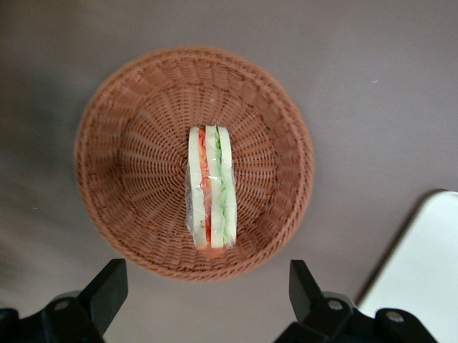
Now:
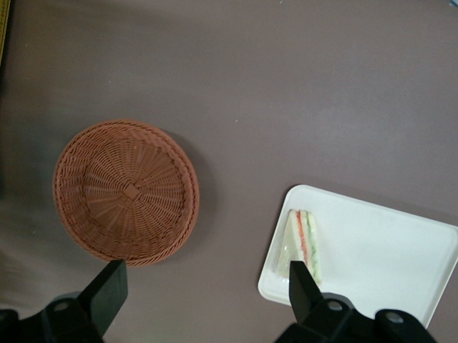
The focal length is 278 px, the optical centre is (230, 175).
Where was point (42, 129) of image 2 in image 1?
[64, 52]
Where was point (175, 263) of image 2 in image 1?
[239, 277]
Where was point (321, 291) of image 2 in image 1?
[438, 340]
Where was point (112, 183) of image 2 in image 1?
[166, 151]
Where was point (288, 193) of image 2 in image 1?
[427, 200]
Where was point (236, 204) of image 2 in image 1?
[346, 207]
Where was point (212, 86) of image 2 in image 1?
[351, 17]
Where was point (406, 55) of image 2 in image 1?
out of view
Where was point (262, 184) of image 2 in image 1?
[392, 183]
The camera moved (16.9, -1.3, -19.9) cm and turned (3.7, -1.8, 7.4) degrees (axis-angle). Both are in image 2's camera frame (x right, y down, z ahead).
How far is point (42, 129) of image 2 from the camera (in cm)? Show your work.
Same point in image 1: (64, 52)
Lens distortion: small
Without the rotation = (64, 52) rotated by (-3.7, 1.8, -7.4) degrees = (67, 96)
Shift in y = 96 - 129 = -33 px
Pixels from centre = 96 - 175 = -79 px
Depth = (focal length × move down - pixels from centre × move ahead) / shift = (278 × (-1.3) - (-79) × (-19.9)) / (-33) = (-361.4 - 1572.1) / (-33) = -1933.5 / (-33) = 58.6 cm
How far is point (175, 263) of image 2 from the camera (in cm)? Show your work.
Same point in image 1: (239, 277)
Lens distortion: small
Without the rotation = (239, 277) rotated by (-3.7, 1.8, -7.4) degrees = (263, 295)
Shift in x = 263 - 175 = 88 px
Pixels from centre = 263 - 230 = 33 px
Depth = (focal length × move right - pixels from centre × move ahead) / shift = (278 × 16.9 - 33 × (-19.9)) / 88 = (4698.2 - (-656.7)) / 88 = 5354.9 / 88 = 60.9 cm
